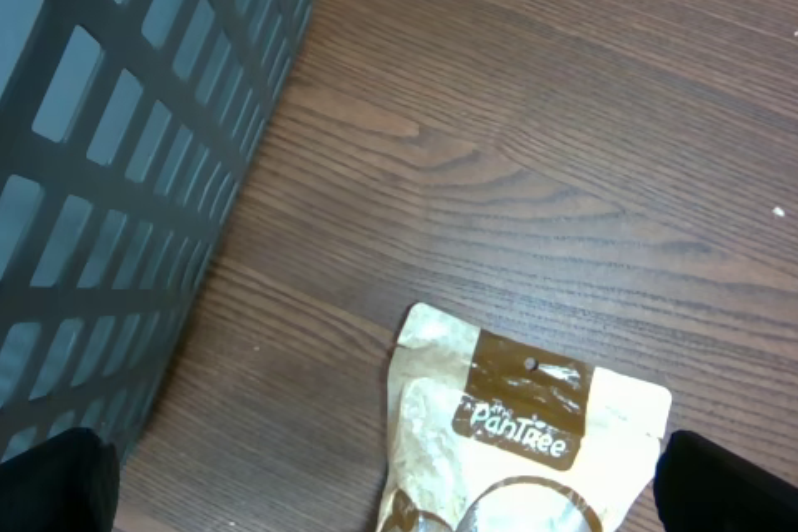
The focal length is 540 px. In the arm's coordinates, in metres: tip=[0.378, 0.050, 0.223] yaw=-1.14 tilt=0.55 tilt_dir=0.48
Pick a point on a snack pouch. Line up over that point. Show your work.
Snack pouch: at (526, 429)
Spot straight below the gripper: (379, 364)
Error right in the image ≈ 0.082 m
Error up in the image ≈ -0.033 m
Image right, in the arm's axes = (cos(yaw), sin(yaw)) = (cos(-1.14), sin(-1.14)) = (0.418, -0.909)
Image up, in the arm's axes = (-sin(yaw), cos(yaw)) = (0.909, 0.418)
Move = error right × image right + error up × image up = 0.082 × (0.418, -0.909) + (-0.033) × (0.909, 0.418) = (0.004, -0.088) m
Goal = tip + move = (0.378, 0.050) + (0.004, -0.088) = (0.382, -0.038) m
Distance to move = √(0.004² + (-0.088)²) = 0.088 m
Lined up already (within 0.02 m)? 0.088 ≥ 0.02, so no
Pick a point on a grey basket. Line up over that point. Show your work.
Grey basket: at (57, 93)
Spot straight below the gripper: (379, 364)
Error right in the image ≈ -0.071 m
Error up in the image ≈ 0.077 m
Image right, in the arm's axes = (cos(yaw), sin(yaw)) = (cos(-1.14), sin(-1.14)) = (0.418, -0.909)
Image up, in the arm's axes = (-sin(yaw), cos(yaw)) = (0.909, 0.418)
Move = error right × image right + error up × image up = -0.071 × (0.418, -0.909) + 0.077 × (0.909, 0.418) = (0.040, 0.097) m
Goal = tip + move = (0.378, 0.050) + (0.040, 0.097) = (0.418, 0.147) m
Distance to move = √(0.040² + 0.097²) = 0.105 m
Lined up already (within 0.02 m)? 0.105 ≥ 0.02, so no
